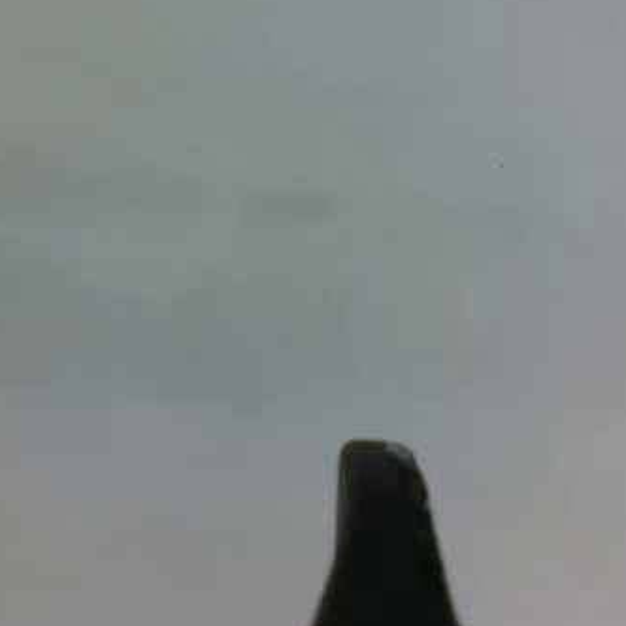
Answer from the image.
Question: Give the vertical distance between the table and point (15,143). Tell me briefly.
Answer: It's 0.0 cm up.

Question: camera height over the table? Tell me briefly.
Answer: The camera is at 46.1 cm.

